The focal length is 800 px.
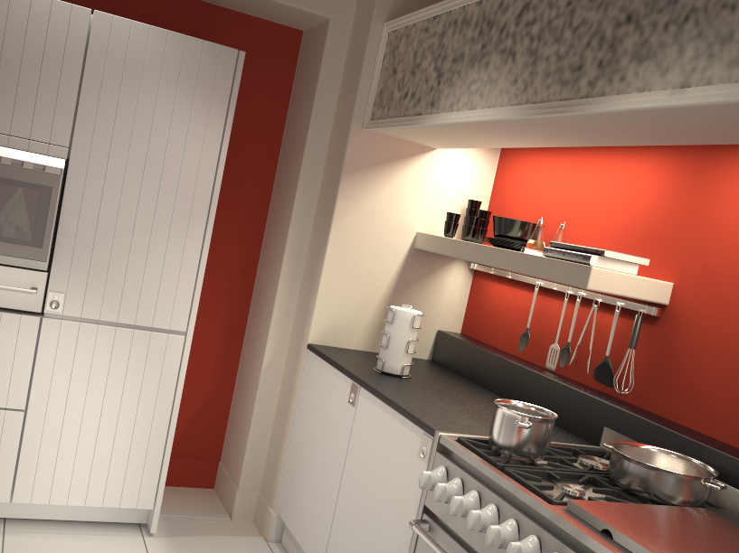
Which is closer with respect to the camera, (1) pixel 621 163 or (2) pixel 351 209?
(1) pixel 621 163

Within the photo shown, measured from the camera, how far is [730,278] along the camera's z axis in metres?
2.71

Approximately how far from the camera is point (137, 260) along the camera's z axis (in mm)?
3491

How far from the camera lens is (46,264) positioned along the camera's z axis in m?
3.33

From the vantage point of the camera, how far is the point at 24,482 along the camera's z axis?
3.43 meters

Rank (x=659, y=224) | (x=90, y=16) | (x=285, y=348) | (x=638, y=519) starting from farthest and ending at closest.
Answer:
1. (x=285, y=348)
2. (x=90, y=16)
3. (x=659, y=224)
4. (x=638, y=519)

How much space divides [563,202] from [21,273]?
2.36 meters

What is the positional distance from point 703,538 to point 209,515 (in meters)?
2.73

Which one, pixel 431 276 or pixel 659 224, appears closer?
pixel 659 224

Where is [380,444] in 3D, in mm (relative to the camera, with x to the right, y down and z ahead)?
(41, 636, 3024)

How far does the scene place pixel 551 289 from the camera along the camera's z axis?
3580 mm

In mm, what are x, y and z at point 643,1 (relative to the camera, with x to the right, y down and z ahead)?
(732, -736, 2188)

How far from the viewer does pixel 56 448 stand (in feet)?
11.4

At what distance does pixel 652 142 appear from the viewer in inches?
102

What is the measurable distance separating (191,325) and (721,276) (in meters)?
2.20

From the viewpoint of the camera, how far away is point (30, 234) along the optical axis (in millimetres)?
3287

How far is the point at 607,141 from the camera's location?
274 centimetres

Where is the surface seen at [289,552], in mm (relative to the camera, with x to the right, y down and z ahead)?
(-383, 1330, 3816)

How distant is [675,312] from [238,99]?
98.9 inches

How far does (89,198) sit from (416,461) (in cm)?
178

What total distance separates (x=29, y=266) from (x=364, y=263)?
1.53 metres

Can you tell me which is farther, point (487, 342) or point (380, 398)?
point (487, 342)

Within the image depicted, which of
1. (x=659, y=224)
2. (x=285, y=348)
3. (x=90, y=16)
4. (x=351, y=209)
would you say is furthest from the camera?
(x=285, y=348)
